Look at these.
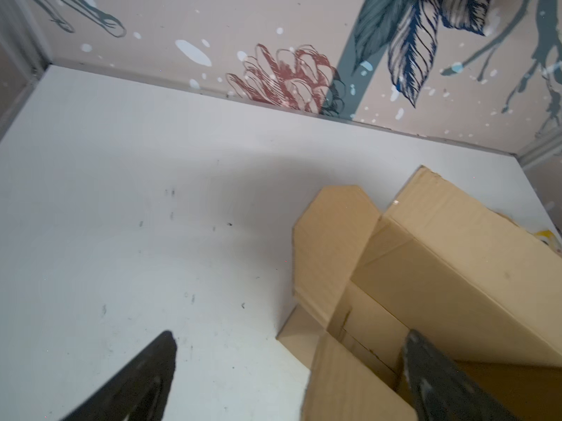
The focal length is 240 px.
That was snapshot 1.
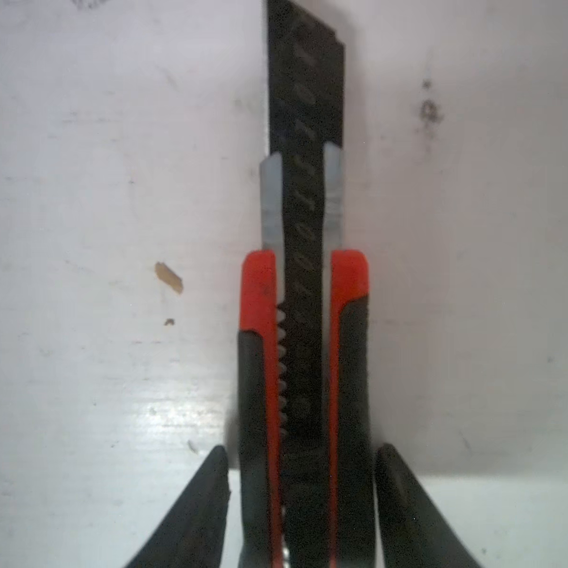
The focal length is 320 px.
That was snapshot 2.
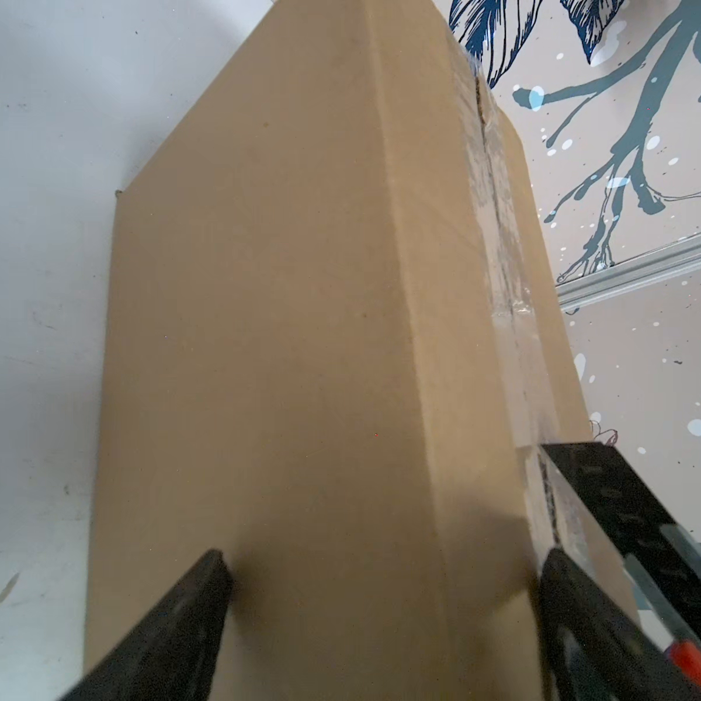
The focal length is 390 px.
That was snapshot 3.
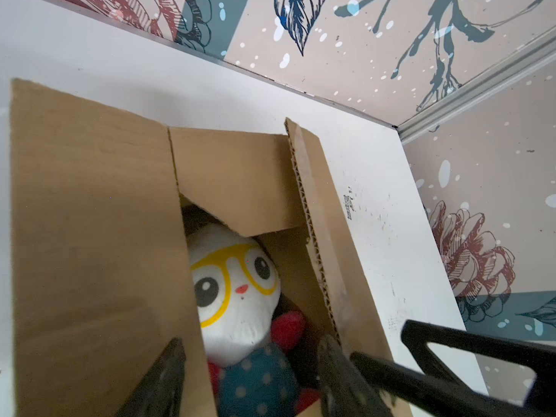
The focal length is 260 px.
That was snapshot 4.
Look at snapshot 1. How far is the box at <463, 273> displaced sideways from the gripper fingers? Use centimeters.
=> Roughly 17.6 cm to the right.
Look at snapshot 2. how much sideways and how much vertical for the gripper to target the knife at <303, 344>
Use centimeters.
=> Shift it 0.1 cm to the right and 3.9 cm up.
